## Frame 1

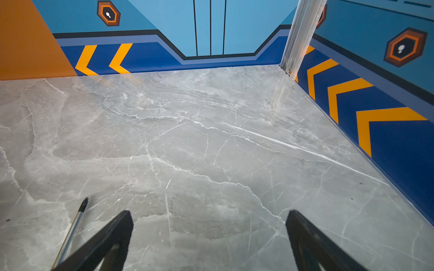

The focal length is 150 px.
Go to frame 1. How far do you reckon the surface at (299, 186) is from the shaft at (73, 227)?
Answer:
10.1 inches.
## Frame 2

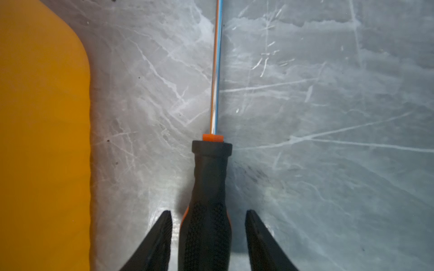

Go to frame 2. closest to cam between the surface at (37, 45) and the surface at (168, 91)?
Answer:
The surface at (37, 45).
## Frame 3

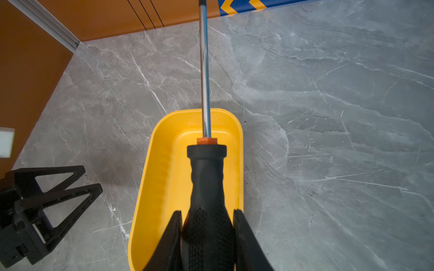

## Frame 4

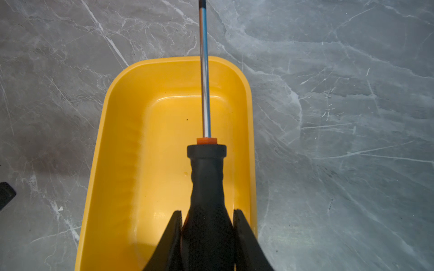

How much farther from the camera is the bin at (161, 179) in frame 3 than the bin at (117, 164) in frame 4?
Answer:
4.2 inches.
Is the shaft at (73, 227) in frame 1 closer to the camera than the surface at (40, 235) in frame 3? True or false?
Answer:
True.
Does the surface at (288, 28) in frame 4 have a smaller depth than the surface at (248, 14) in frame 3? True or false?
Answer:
True.
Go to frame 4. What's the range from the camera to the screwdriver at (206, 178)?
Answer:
3.4 inches.
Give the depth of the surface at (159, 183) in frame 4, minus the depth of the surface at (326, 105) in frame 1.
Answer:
-5.5 inches.
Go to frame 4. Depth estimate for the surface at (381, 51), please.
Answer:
8.5 inches.
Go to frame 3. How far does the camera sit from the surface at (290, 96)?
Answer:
12.1 inches.
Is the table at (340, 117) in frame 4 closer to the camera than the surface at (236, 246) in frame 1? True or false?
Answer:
False.
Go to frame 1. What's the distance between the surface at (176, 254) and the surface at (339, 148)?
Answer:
10.0 inches.
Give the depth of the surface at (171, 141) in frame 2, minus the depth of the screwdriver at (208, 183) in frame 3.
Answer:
1.0 inches.
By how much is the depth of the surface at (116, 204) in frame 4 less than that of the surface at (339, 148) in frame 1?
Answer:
1.9 inches.
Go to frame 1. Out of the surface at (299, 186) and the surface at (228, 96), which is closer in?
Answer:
The surface at (299, 186).
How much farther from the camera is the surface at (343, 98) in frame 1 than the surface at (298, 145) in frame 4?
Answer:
4.2 inches.
